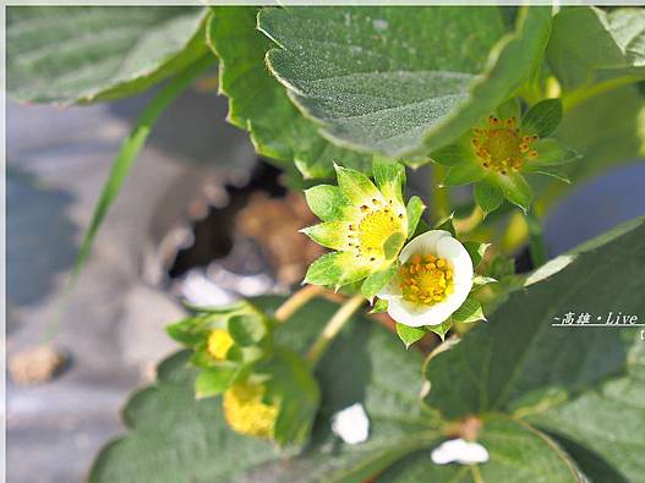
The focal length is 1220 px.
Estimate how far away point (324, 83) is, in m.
0.222
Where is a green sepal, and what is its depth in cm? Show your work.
Pixel: (290, 396)
Endpoints: (282, 349), (299, 446)
Size in the image = √((299 - 282)² + (446 - 349)²) = 98 px
True size ≈ 2.2 cm
Distance from the camera = focal length · true size / size in the image = 1220 · 2.2 / 98 = 27.4 cm
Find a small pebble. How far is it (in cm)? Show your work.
Pixel: (36, 365)
Endpoints: (10, 373), (65, 355)
Size in the image = √((65 - 10)² + (373 - 355)²) = 58 px
True size ≈ 1.8 cm
Distance from the camera = focal length · true size / size in the image = 1220 · 1.8 / 58 = 37.9 cm
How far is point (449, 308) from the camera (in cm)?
22.0
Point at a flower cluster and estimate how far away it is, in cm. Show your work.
Pixel: (392, 252)
Endpoints: (316, 186), (470, 320)
Size in the image = √((470 - 316)² + (320 - 186)²) = 204 px
True size ≈ 3.7 cm
Distance from the camera = focal length · true size / size in the image = 1220 · 3.7 / 204 = 22.1 cm
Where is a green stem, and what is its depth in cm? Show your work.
Pixel: (125, 164)
Endpoints: (47, 335), (208, 54)
Size in the image = √((208 - 47)² + (335 - 54)²) = 324 px
True size ≈ 7.6 cm
Distance from the camera = focal length · true size / size in the image = 1220 · 7.6 / 324 = 28.6 cm
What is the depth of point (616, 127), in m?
0.305
